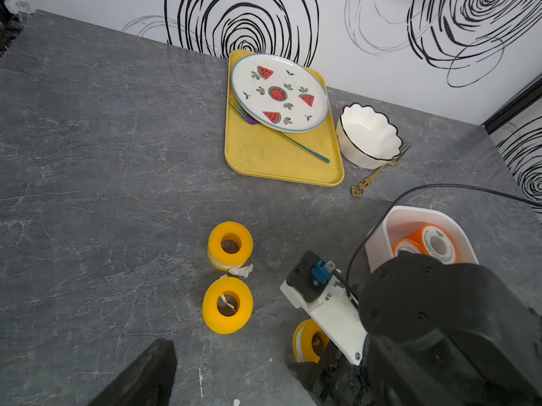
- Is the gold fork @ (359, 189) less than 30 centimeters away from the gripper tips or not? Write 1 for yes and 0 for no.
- 0
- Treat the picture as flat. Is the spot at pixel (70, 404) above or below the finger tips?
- Below
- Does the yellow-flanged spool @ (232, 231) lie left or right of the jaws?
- Left
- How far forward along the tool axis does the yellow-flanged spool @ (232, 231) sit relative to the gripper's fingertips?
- Roughly 21.8 centimeters
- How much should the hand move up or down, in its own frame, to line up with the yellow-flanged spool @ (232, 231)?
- 8.6 centimeters down
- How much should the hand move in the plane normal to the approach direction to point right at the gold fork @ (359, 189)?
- 16.8 centimeters right and 9.0 centimeters down
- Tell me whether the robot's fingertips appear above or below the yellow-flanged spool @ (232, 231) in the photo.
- Below
